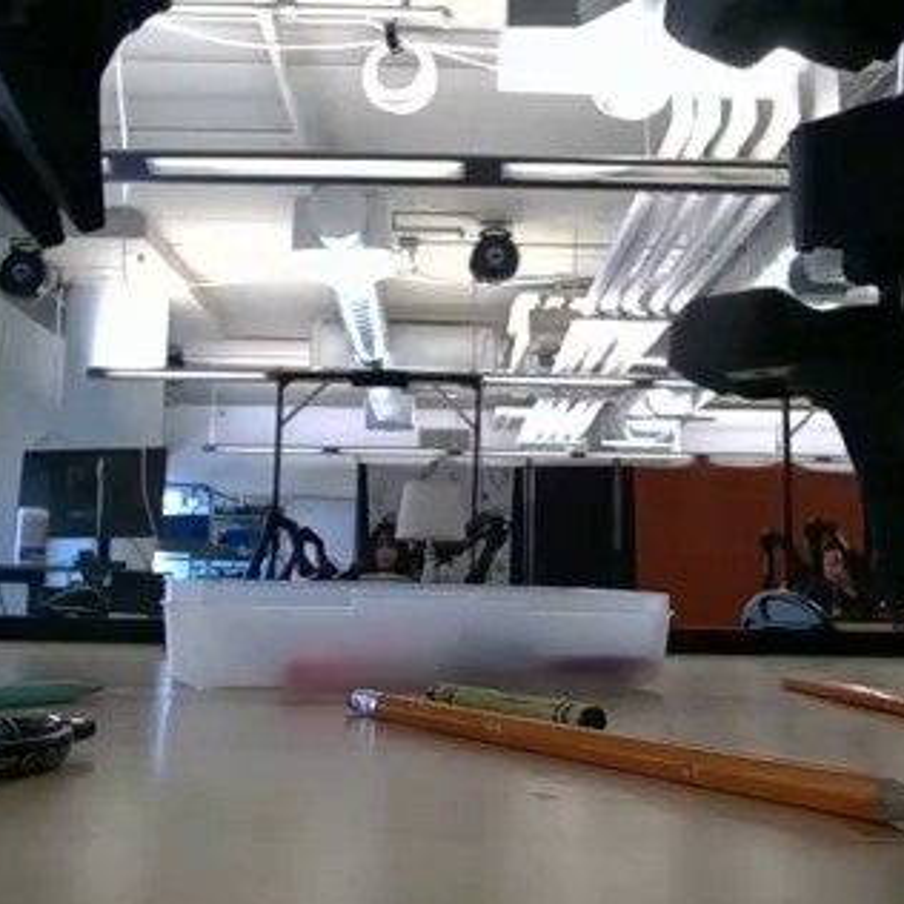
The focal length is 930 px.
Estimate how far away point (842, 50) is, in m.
0.276
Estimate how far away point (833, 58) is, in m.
0.282
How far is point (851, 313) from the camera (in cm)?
28.7
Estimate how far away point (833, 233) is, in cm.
24.0
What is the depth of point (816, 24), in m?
0.268
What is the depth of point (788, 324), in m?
0.319
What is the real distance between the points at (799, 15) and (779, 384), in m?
0.132
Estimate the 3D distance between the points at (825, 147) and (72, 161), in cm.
27.7
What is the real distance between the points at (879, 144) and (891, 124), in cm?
0.5
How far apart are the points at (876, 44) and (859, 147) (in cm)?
6.5
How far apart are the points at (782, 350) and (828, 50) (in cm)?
9.4
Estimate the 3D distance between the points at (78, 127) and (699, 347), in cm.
25.2
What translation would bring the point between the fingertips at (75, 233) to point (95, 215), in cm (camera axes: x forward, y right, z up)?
-2.0, 1.6, 0.1
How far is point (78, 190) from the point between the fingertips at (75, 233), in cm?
3.2
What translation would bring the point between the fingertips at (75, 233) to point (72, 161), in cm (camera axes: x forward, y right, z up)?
-3.3, 1.2, 1.8
